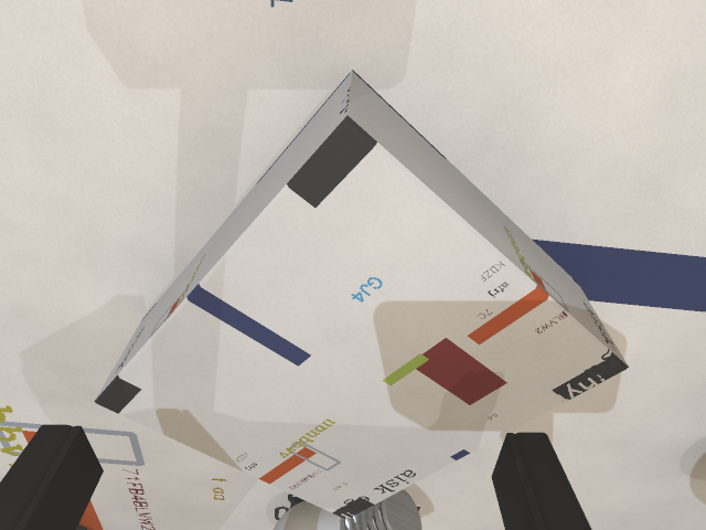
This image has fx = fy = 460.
I need to know if the box at pixel <360, 320> is closer than 0.05 metres to the camera. Answer in JSON. -> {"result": false}
What is the distance between the camera and the spot at pixel <487, 347> (metres)? Answer in JSON. -> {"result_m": 0.119}
From the box at pixel <360, 320>, how far is the spot at pixel <381, 92> (metres)? Answer in JSON. -> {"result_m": 0.059}
From the camera, how far is the spot at pixel <334, 52> (metres)? Answer in JSON. -> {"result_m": 0.114}
How far is the spot at pixel <171, 104> from where the picture was taken (metres)? Answer in JSON. -> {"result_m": 0.122}
What's the camera depth reading for the spot at pixel <643, 140> (metres)? Answer in JSON. -> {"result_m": 0.125}
From the viewpoint of this shot, is the spot at pixel <138, 416> under 0.056 metres away? Answer in JSON. -> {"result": false}
From this vantage point, how far off is the spot at pixel <584, 304> (metres)? Answer in JSON. -> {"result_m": 0.135}
